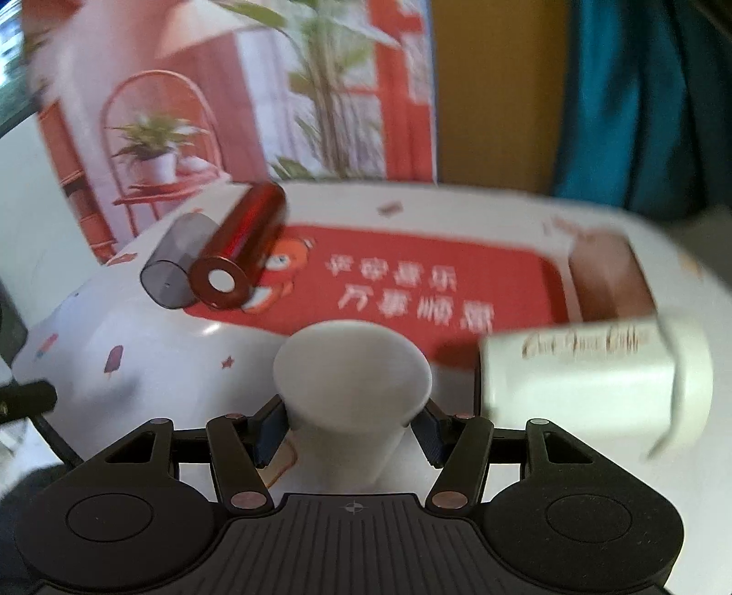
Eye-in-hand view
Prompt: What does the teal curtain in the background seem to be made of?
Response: Fabric

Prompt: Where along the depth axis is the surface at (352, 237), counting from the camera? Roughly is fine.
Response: Approx. 15 inches.

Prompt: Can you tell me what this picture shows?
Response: Two black gripper fingers are on either side of a white tapered cup, above a white tabletop with a red printed panel and several other cup-like and cylindrical objects.

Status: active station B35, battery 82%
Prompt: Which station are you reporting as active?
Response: B35

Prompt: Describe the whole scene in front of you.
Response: Your black gripper is around a white tapered cup at a light table decorated with a red panel and white Chinese characters. A clear cup and a dark red cylinder lie to the left, while a white lettered cup lies on its side to the right with a brownish object behind it. In the background are a picture of a plant and a chair, and a teal curtain.

